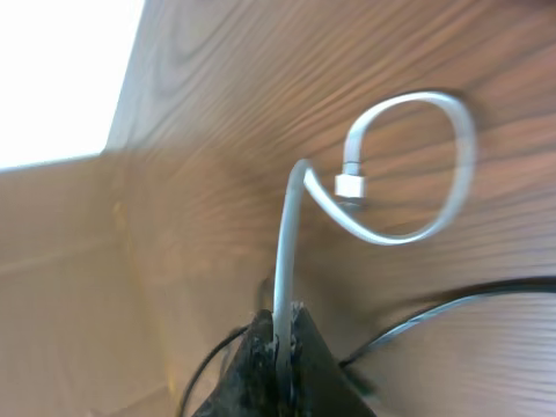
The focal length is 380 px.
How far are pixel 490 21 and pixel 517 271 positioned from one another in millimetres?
110

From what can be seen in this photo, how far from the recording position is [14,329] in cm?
78.6

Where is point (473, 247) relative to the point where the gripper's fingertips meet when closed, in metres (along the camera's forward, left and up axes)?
(0.092, -0.098, 0.015)

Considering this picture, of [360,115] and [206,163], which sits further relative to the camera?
[206,163]

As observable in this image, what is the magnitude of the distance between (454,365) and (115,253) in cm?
86.1

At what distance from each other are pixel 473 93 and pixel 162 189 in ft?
1.633

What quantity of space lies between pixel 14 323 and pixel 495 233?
933 millimetres

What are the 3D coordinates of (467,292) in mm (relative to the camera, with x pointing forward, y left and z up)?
(196, -98, -44)

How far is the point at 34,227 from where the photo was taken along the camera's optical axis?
0.843 metres

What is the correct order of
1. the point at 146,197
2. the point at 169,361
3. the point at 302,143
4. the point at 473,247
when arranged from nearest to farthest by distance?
1. the point at 473,247
2. the point at 302,143
3. the point at 146,197
4. the point at 169,361

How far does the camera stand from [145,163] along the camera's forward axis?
63.4 centimetres

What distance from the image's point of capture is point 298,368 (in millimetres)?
68

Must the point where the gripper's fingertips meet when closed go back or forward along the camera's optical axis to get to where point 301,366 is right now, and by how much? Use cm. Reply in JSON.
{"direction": "back", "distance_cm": 2.9}

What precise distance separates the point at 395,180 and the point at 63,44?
504 millimetres

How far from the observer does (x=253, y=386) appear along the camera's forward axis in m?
0.064

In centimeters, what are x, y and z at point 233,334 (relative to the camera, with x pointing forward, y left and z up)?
(48.7, 5.8, -16.3)

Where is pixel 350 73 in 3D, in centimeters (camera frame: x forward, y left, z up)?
(22.3, -4.3, 8.0)

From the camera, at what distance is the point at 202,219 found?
48.1 cm

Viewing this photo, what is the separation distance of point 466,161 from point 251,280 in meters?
0.272

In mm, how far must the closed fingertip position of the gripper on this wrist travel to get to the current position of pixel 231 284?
366

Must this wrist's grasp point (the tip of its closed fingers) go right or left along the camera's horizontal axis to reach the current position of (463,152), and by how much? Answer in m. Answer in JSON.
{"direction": "right", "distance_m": 0.090}

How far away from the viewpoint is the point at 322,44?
0.235 metres

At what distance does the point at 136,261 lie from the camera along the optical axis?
2.999 feet

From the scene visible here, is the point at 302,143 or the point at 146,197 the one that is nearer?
the point at 302,143

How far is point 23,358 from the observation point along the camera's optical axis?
0.784 meters

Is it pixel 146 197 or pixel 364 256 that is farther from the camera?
pixel 146 197

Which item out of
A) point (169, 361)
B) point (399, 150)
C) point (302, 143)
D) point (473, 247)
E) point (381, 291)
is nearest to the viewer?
point (473, 247)
